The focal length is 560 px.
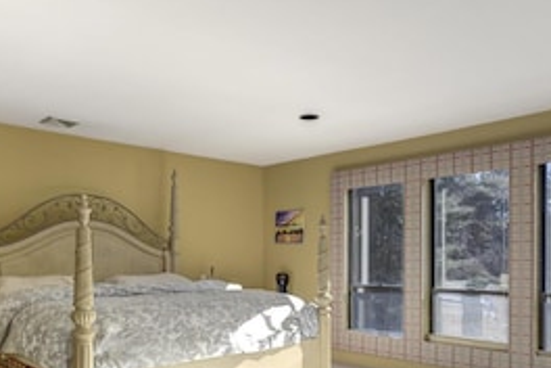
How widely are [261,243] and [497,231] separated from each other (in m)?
2.94

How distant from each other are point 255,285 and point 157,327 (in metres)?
3.71

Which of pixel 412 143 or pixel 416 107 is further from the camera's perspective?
pixel 412 143

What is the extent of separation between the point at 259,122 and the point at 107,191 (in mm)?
1769

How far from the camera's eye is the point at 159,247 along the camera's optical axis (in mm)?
5788

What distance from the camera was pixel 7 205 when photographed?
4957mm

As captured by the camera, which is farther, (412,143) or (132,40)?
(412,143)

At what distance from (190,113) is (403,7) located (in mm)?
2331

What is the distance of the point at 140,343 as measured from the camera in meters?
3.14

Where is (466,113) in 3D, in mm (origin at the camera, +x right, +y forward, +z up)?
(1606, 4886, 547)

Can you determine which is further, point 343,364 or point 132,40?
point 343,364

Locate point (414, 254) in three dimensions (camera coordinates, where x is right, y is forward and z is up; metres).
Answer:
(1.38, 5.56, -0.74)

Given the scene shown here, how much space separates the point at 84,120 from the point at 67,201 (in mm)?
853

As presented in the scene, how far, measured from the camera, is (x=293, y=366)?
3.97m

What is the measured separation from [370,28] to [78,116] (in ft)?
9.04

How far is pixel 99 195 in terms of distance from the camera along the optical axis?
18.2 ft

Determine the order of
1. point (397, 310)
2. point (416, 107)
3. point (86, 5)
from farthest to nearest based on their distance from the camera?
1. point (397, 310)
2. point (416, 107)
3. point (86, 5)

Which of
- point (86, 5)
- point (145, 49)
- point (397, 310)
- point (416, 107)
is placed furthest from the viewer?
point (397, 310)

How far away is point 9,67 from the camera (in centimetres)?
370

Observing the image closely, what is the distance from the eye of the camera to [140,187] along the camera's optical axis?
590 cm

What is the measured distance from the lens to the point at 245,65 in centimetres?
370

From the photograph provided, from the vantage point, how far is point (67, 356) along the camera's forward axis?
9.58ft

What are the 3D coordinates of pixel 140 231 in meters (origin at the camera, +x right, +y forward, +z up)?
(-1.40, 5.70, -0.52)
